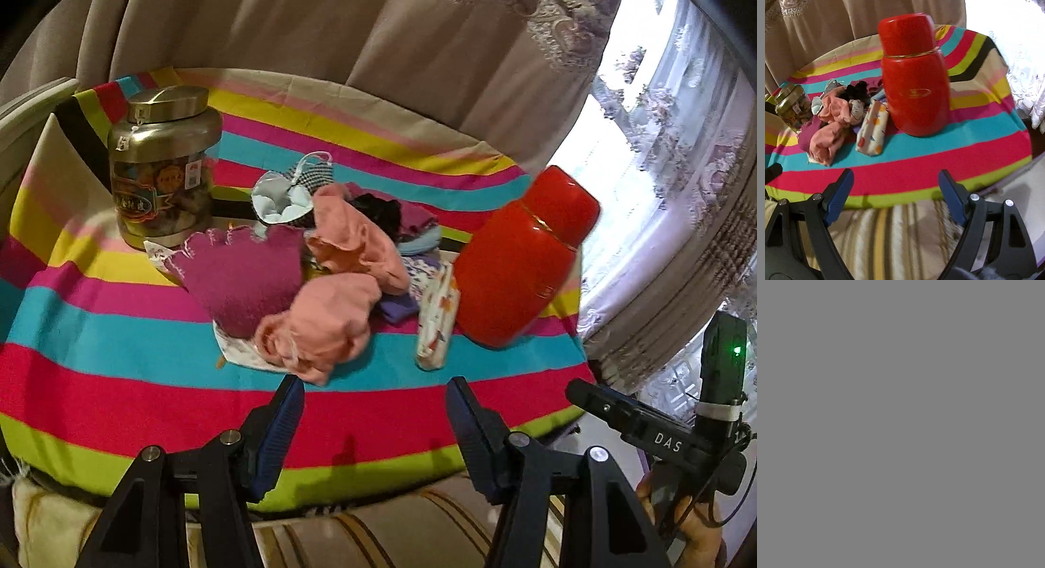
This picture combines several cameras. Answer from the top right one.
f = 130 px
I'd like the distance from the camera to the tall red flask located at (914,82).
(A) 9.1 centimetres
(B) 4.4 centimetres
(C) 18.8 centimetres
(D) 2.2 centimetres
C
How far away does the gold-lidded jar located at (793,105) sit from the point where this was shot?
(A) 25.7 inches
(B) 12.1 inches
B
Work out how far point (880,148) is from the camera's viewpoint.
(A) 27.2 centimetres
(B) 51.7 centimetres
A
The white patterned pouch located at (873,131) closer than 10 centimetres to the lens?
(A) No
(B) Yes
A
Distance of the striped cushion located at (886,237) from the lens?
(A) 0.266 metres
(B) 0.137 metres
B
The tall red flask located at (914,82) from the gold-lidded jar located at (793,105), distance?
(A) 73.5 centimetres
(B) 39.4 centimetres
B
